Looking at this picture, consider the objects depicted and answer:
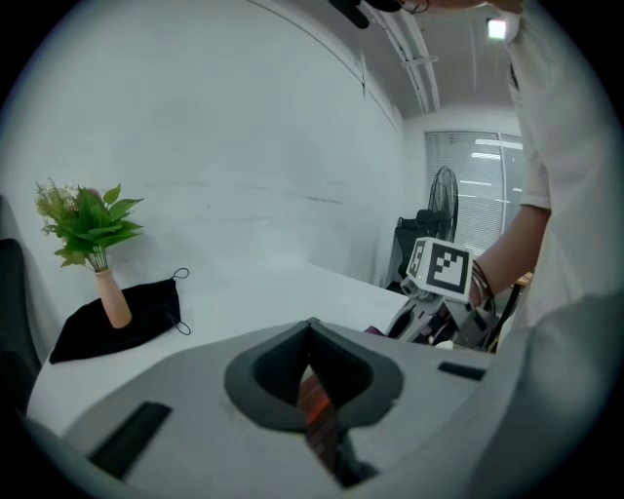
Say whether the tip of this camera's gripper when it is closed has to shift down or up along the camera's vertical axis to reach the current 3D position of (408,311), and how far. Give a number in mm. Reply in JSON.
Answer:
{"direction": "down", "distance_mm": 43}

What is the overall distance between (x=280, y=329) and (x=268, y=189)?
1.689 feet

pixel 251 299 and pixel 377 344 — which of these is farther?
pixel 251 299

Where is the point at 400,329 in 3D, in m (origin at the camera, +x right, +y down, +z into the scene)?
(0.145, 0.131, 0.202)

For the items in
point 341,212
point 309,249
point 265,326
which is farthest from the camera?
point 341,212

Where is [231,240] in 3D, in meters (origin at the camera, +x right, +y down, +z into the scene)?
(-0.265, -0.032, 0.448)

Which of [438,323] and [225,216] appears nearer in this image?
[438,323]

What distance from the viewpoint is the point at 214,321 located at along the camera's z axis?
26.7 cm

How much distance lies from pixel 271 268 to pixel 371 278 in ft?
3.79

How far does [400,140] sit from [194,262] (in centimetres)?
234.2

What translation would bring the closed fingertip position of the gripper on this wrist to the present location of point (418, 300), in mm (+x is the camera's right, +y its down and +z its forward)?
(150, 22, 73)

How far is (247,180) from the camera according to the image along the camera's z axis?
44.1cm

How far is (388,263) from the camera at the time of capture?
1742mm

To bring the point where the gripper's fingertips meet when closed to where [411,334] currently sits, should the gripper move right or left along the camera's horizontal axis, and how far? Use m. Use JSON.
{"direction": "right", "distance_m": 0.116}

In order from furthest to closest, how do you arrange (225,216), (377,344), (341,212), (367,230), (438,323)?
(367,230) > (341,212) > (225,216) > (438,323) > (377,344)

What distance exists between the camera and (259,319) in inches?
11.72

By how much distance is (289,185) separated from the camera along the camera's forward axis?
559mm

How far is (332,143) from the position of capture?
0.68m

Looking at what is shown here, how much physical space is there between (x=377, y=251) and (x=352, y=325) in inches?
48.57

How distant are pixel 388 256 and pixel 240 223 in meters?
1.72

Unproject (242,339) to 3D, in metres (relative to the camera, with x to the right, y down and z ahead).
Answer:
(-0.040, 0.052, 0.072)

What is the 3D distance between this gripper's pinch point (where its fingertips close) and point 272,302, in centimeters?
29.1

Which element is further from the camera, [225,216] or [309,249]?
[309,249]

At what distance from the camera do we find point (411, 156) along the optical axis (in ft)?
5.40

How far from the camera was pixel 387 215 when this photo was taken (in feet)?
4.63

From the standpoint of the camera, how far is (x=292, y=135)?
512 mm

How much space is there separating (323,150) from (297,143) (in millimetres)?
160
